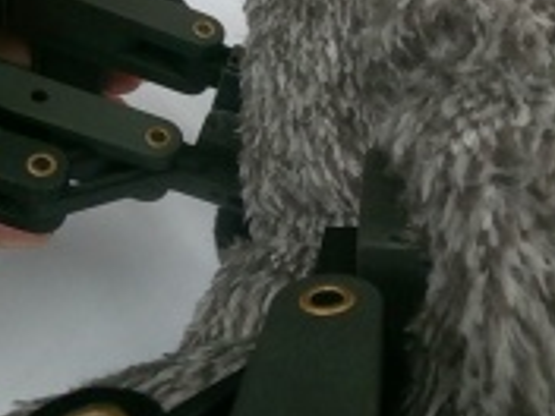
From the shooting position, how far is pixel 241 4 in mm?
293

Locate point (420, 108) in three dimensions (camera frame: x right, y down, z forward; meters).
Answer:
(0.019, -0.013, 0.086)

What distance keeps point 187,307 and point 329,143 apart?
0.513 feet

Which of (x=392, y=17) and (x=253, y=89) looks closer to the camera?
(x=392, y=17)

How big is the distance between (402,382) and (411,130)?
3.1cm

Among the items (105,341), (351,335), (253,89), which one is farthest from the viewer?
(105,341)

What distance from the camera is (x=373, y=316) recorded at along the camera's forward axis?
7.1 cm

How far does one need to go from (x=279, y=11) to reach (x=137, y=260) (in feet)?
0.544

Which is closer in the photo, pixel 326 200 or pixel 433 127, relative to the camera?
pixel 433 127

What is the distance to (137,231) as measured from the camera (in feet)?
0.892

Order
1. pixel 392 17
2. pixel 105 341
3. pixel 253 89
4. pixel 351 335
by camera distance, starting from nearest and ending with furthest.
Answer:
pixel 351 335 → pixel 392 17 → pixel 253 89 → pixel 105 341

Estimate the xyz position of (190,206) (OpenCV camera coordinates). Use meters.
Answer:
(-0.031, -0.001, 0.266)

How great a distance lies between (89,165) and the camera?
15.5 cm

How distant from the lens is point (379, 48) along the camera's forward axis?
0.093 meters

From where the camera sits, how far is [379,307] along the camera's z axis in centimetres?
7.2

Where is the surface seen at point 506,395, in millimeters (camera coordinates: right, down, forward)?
(23, 19, 68)

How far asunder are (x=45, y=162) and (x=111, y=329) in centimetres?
12.2

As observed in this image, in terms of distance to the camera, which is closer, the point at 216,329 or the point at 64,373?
the point at 216,329

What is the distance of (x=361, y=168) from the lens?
102mm

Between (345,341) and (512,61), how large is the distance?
41 millimetres

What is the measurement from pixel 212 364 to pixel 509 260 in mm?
43

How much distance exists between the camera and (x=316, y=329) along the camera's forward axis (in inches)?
2.75

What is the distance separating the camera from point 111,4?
0.550ft
